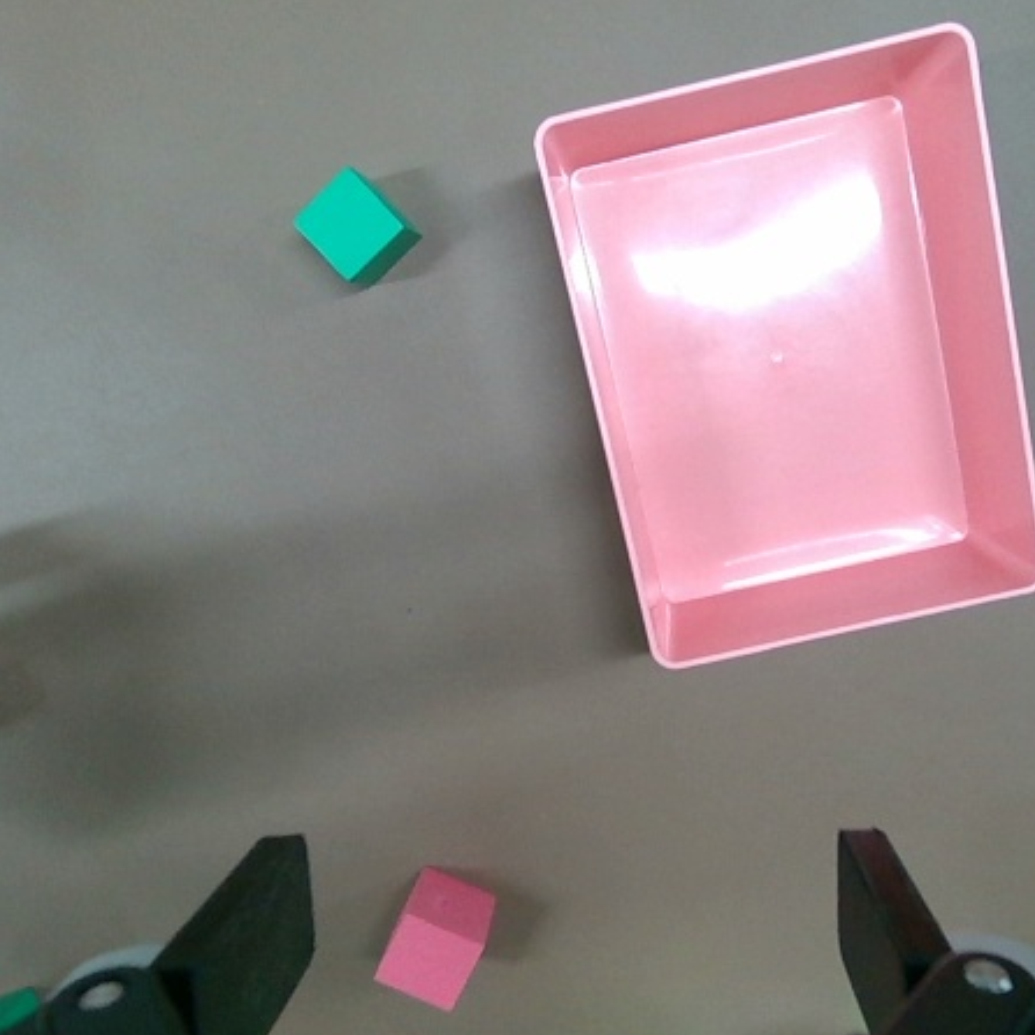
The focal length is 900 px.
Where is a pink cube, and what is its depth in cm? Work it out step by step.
Location: (439, 934)
Opposite edges: (399, 922), (478, 956)
Apparent size = sqrt((478 - 399)**2 + (956 - 922)**2) = 86 px
Actual size ~ 6.0 cm
Distance from the camera = focal length * actual size / apparent size = 900 * 6.0 / 86 = 62.8 cm
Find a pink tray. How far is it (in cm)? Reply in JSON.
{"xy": [780, 230], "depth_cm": 58.0}
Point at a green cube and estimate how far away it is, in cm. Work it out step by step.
Location: (353, 226)
Opposite edges: (327, 258), (386, 199)
Apparent size = sqrt((386 - 327)**2 + (258 - 199)**2) = 83 px
Actual size ~ 5.0 cm
Distance from the camera = focal length * actual size / apparent size = 900 * 5.0 / 83 = 54.2 cm
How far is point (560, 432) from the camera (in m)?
0.61
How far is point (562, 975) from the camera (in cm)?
69.4
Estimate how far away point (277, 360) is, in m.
0.60
